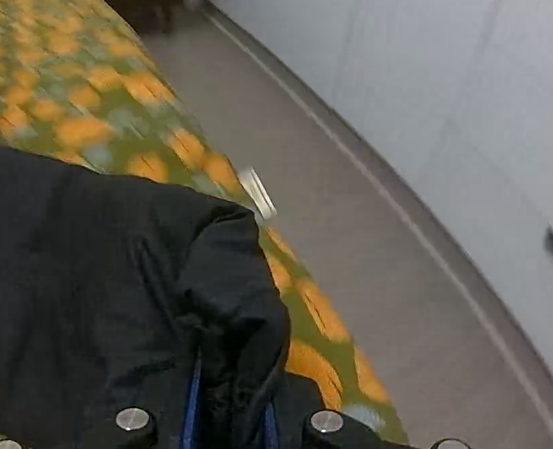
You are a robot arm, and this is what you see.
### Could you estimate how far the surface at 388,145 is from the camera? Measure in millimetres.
That's 1047 millimetres.

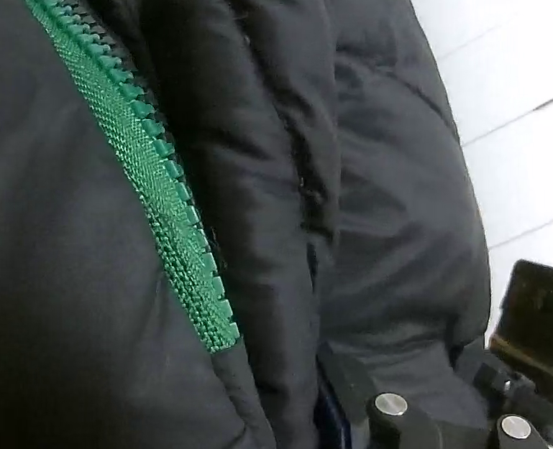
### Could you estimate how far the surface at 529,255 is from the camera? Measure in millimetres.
That's 1320 millimetres.

